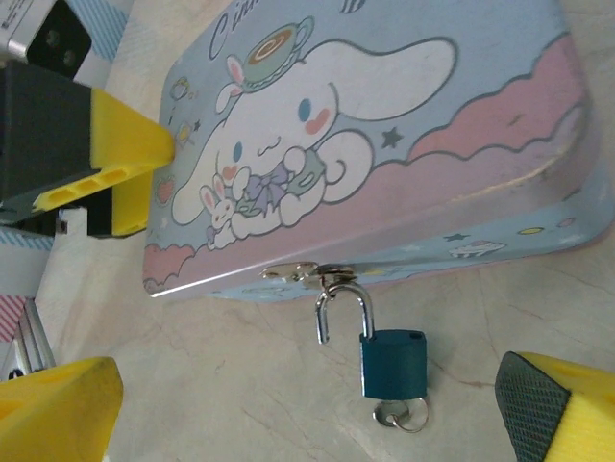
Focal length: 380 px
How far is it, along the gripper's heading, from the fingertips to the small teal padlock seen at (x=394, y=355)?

3.7cm.

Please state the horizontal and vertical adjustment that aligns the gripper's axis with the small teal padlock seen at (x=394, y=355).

Right 3.2cm, down 3.0cm.

